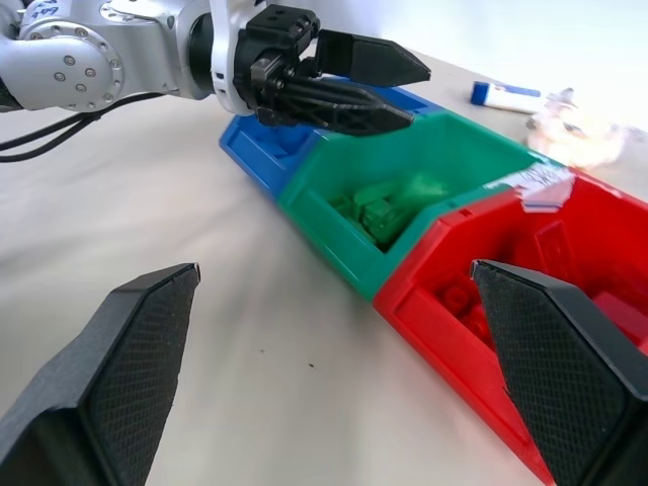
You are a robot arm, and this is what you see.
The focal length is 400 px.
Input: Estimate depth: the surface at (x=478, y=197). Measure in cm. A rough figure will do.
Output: 25 cm
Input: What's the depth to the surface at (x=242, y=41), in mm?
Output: 222 mm
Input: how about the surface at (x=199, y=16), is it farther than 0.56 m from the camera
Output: no
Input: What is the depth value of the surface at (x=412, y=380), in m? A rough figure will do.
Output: 0.23 m
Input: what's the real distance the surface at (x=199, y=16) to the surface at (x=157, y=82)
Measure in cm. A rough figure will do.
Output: 5 cm
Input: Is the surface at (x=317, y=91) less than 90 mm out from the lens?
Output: no
